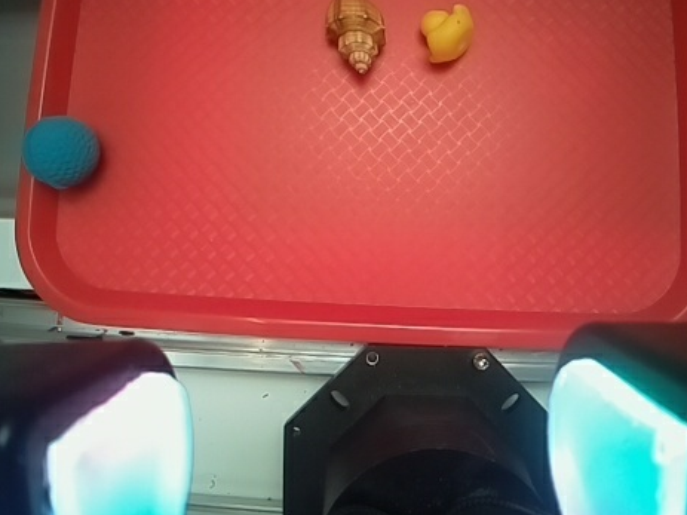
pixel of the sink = Not in this picture.
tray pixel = [379, 276]
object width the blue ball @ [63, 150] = 4.6 cm.
